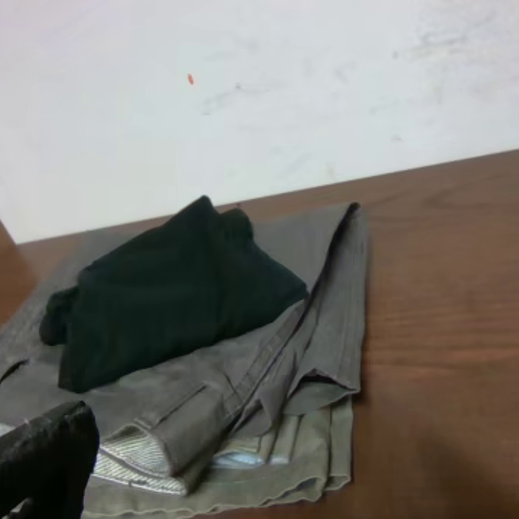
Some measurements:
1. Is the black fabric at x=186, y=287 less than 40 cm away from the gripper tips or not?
Yes
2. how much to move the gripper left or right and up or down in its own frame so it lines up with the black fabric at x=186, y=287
9.5 cm to the left; 9.3 cm down
